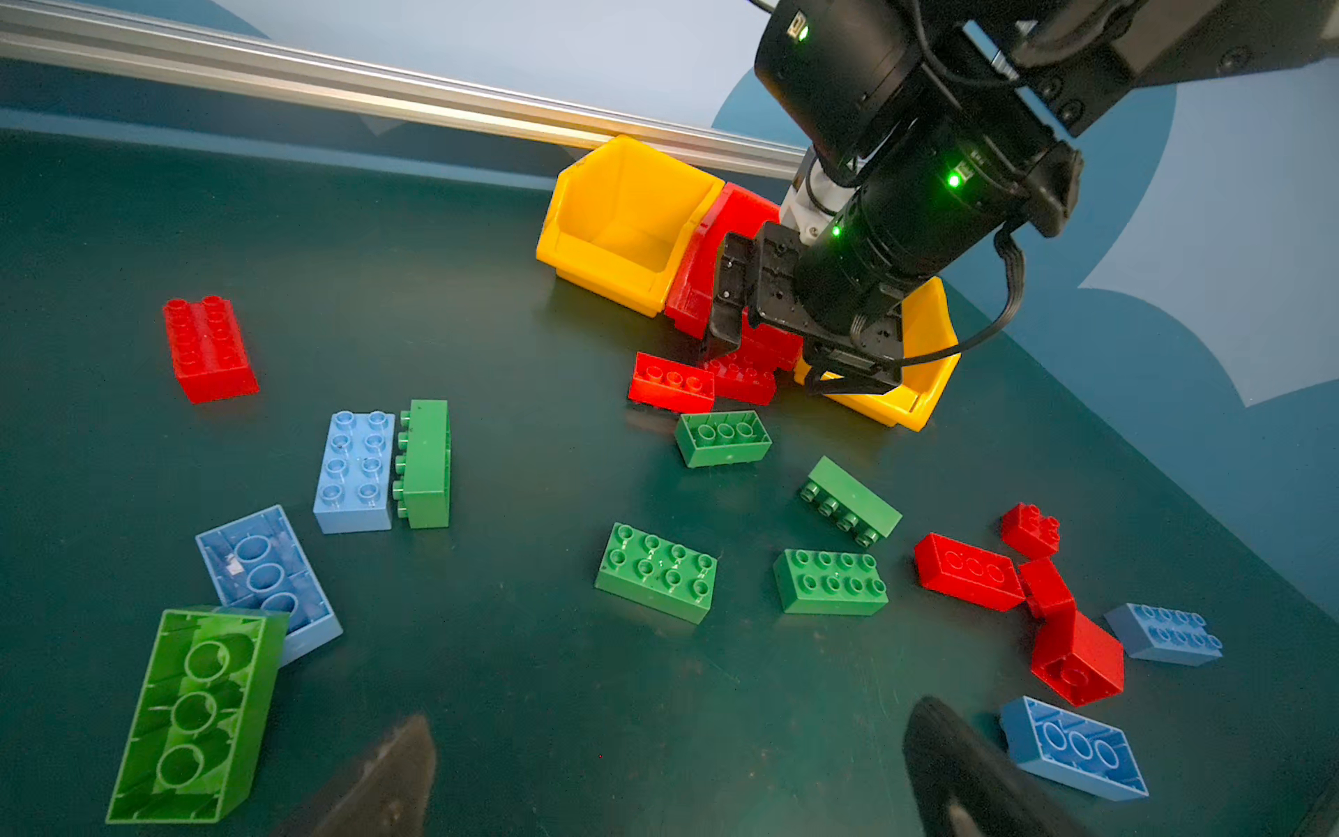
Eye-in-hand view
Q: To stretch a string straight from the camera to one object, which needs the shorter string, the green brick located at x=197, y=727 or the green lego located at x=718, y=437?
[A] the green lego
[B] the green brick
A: B
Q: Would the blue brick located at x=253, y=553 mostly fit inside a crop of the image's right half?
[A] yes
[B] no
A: B
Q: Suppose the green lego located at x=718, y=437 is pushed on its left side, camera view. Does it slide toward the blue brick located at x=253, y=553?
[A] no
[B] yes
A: A
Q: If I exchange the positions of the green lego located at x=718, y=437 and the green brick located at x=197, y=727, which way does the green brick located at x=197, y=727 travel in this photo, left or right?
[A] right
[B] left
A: A
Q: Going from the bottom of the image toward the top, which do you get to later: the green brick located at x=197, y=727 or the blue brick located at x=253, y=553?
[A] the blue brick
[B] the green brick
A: A
